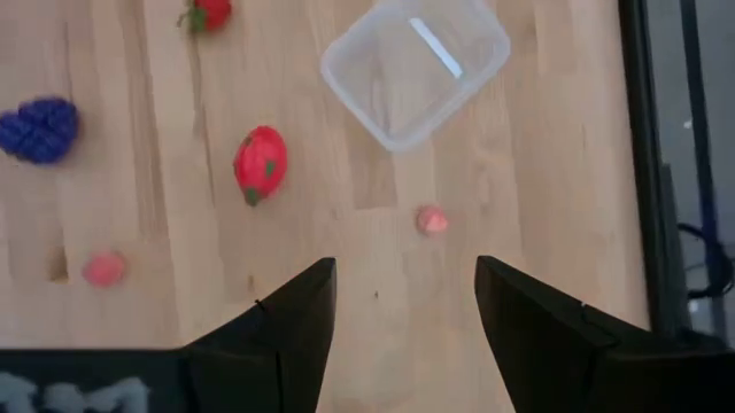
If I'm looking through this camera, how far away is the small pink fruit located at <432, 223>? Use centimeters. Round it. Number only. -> 40
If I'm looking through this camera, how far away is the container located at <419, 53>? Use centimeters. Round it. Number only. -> 41
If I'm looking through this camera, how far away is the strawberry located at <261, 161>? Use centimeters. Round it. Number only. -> 34
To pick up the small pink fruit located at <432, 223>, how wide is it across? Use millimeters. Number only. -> 33
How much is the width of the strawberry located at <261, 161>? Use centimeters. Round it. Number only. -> 6
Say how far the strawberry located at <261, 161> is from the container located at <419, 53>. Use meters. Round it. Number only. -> 0.21
